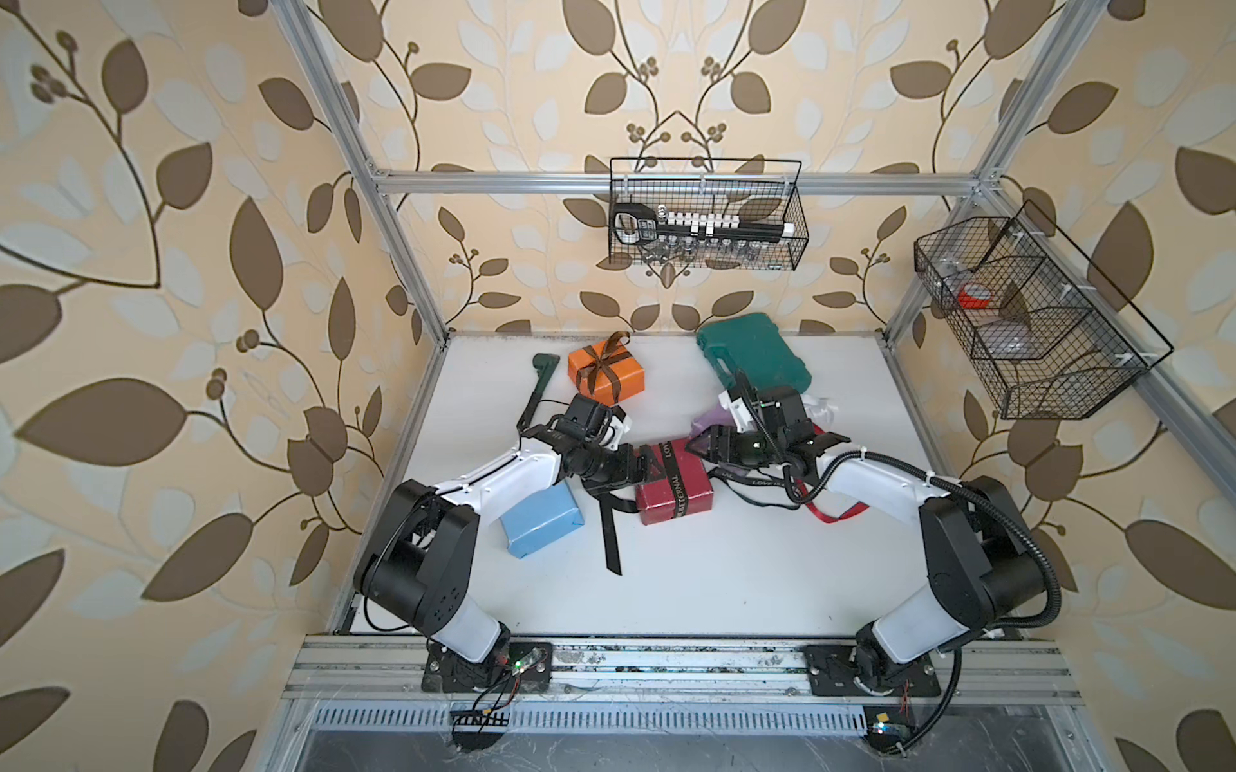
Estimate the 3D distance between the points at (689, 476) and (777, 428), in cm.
22.0
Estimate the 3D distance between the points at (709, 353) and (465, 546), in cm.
79.8
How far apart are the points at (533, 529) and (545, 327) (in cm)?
58.7
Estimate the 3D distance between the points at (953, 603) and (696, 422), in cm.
54.8
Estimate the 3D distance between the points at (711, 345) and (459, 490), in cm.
76.7
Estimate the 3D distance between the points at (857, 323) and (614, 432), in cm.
77.7
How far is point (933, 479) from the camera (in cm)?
52.5
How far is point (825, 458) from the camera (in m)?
0.640
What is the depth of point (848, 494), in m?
0.614
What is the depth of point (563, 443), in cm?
65.6
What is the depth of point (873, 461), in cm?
59.2
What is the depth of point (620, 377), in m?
1.040
